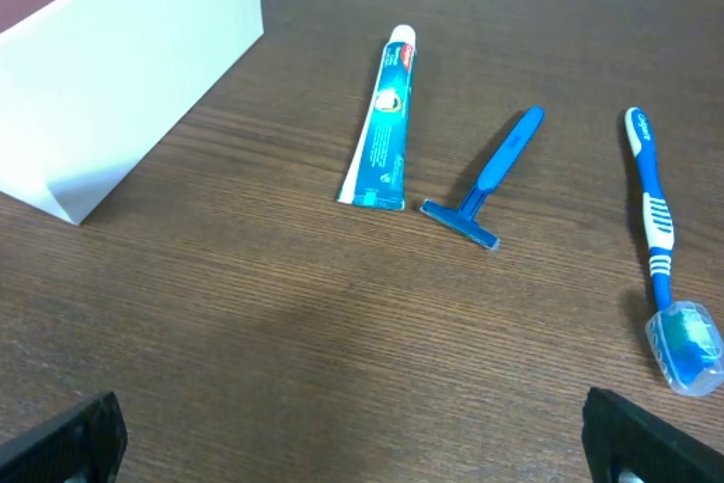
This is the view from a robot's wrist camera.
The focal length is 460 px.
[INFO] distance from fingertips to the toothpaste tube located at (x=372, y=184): 16.3 centimeters
